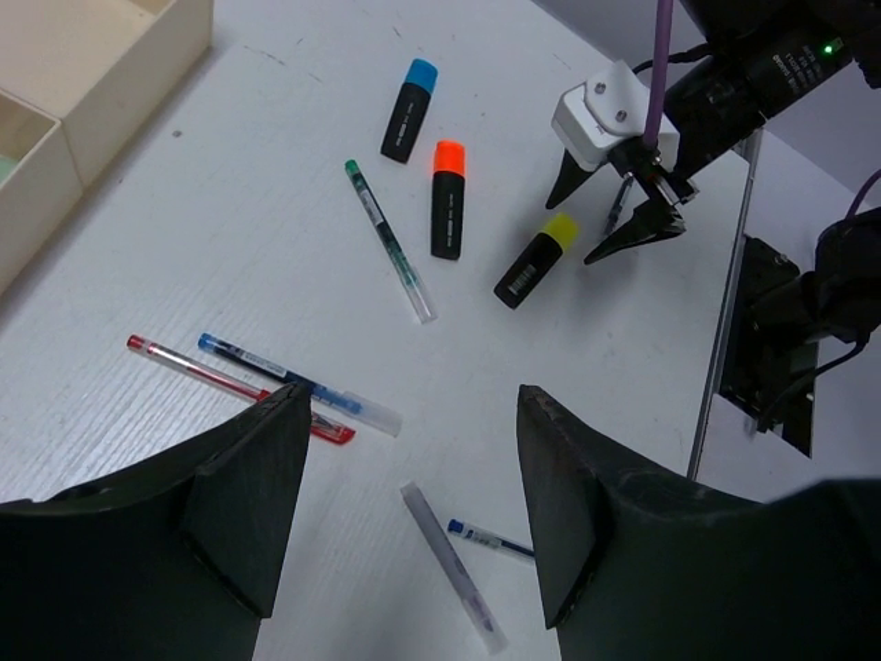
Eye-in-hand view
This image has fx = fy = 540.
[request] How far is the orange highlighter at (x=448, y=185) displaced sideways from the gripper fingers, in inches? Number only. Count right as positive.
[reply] 0.7
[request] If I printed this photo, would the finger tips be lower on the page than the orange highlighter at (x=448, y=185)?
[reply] yep
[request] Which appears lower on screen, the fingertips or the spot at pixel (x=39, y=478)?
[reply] the spot at pixel (x=39, y=478)
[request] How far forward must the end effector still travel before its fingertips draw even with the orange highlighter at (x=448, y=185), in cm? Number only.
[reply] 29.3
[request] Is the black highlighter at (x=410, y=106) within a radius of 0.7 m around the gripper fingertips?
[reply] yep
